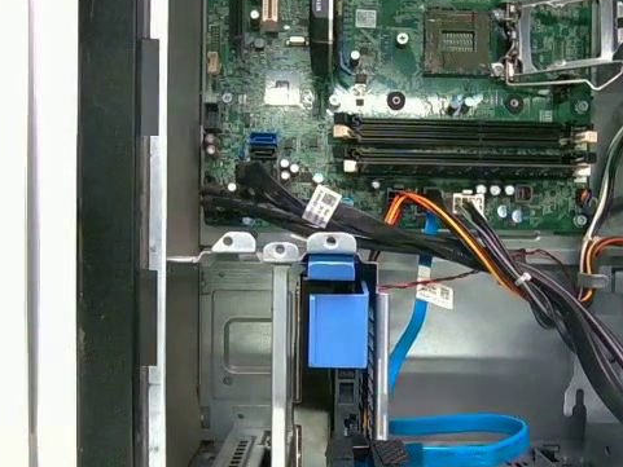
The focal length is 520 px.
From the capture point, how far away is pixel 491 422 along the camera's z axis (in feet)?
0.702

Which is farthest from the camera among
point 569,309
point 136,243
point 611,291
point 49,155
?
point 49,155

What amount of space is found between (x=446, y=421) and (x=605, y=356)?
8.1 cm

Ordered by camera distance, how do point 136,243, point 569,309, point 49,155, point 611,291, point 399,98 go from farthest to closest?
point 49,155 > point 399,98 > point 611,291 > point 569,309 > point 136,243

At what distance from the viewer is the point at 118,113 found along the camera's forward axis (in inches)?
6.63

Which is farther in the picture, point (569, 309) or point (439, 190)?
point (439, 190)

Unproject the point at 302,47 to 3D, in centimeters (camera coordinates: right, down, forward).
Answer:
(-0.5, -11.6, 33.0)

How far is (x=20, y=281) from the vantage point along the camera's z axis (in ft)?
1.126

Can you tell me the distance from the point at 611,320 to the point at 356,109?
0.194 meters

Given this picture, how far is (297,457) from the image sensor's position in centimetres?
18.3

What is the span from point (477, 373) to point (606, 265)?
0.106 metres

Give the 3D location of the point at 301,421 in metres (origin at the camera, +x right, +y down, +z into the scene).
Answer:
(-0.004, 0.069, 0.184)

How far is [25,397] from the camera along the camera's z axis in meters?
0.338

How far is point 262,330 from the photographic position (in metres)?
0.332

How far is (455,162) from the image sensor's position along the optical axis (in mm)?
311

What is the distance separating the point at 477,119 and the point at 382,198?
77 mm

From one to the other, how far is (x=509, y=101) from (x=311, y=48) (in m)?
0.138

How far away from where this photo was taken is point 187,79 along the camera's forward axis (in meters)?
0.286

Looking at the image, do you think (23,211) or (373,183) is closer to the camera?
(373,183)

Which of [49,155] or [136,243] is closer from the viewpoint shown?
[136,243]

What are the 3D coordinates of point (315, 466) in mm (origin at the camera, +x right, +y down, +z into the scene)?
(1, 86, 183)

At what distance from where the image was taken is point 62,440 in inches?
13.26

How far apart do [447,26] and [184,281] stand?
0.226m
